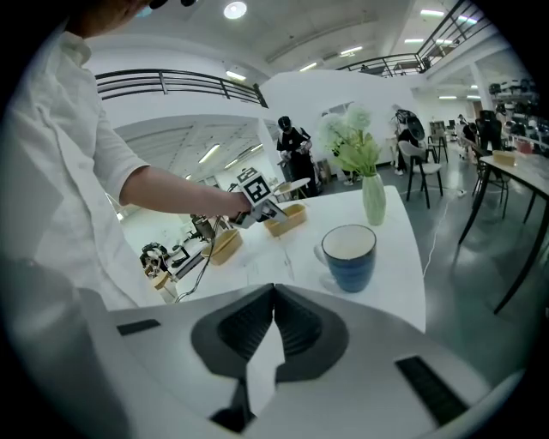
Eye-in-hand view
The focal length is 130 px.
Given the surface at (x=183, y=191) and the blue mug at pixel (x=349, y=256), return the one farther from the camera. The surface at (x=183, y=191)
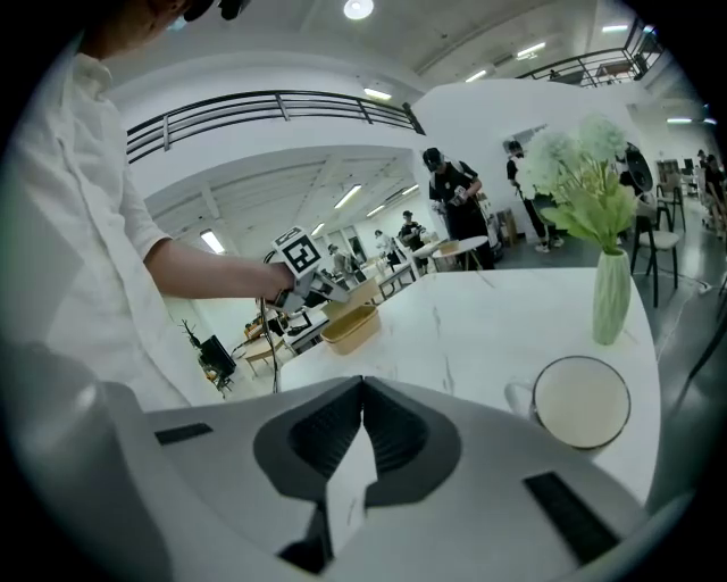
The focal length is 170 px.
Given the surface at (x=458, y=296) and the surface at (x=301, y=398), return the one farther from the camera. The surface at (x=458, y=296)
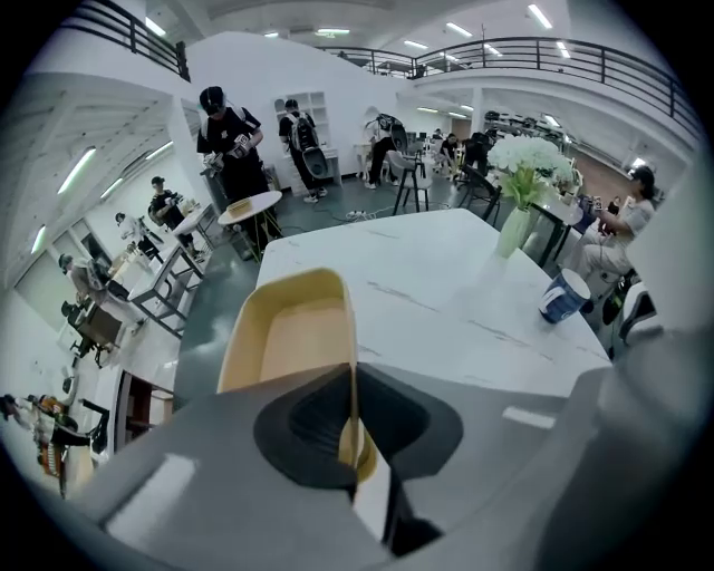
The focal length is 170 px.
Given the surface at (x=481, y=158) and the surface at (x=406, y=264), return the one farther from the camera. The surface at (x=481, y=158)
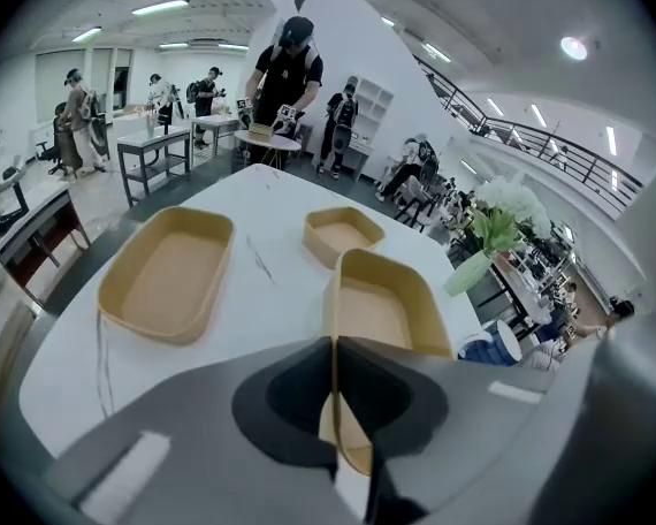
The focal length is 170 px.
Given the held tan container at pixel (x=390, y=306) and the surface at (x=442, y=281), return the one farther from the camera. The surface at (x=442, y=281)
